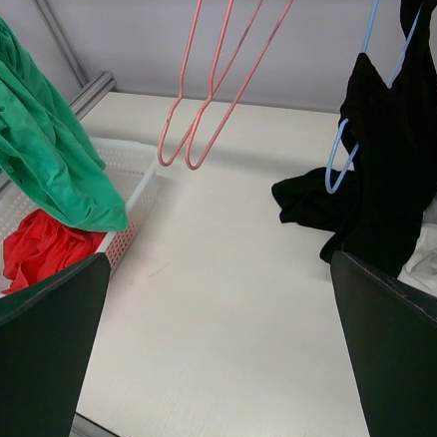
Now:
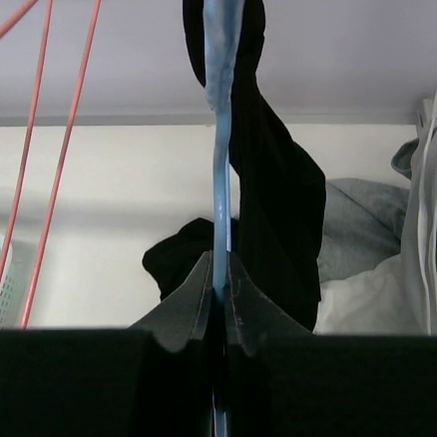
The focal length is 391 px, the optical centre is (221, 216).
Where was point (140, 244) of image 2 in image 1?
[267, 179]
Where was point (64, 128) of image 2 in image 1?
[227, 103]
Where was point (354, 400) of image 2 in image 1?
on the gripper
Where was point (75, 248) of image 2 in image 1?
[217, 175]
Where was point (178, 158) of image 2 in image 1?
[311, 130]
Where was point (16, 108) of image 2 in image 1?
[196, 86]
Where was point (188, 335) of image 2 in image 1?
on the gripper
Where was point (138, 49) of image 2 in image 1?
[302, 42]
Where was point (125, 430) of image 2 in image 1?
on the gripper
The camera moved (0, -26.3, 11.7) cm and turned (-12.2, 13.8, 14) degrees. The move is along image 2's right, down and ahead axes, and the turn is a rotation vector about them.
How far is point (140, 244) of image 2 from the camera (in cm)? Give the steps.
Match in image 1: (267, 179)
Lens distortion: small
Without the rotation = (267, 179) rotated by (12.2, -13.8, -14) degrees = (151, 93)
Disparity in y = 93 - 244 = -151 px
Pixels from centre = 93 - 216 = -123 px
Depth = (focal length * move down - pixels from centre * move ahead) / disparity = (391 * (-26.3) - (-123) * 11.7) / (-151) = (-10283.3 - (-1439.1)) / (-151) = -8844.2 / (-151) = 58.6 cm
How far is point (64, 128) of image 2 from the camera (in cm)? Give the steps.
Match in image 1: (227, 103)
Lens distortion: small
Without the rotation = (227, 103) rotated by (12.2, -13.8, -14) degrees = (85, 14)
Disparity in y = 14 - 128 = -114 px
Pixels from centre = 14 - 216 = -202 px
Depth = (focal length * move down - pixels from centre * move ahead) / disparity = (391 * (-26.3) - (-202) * 11.7) / (-114) = (-10283.3 - (-2363.4)) / (-114) = -7919.9 / (-114) = 69.5 cm
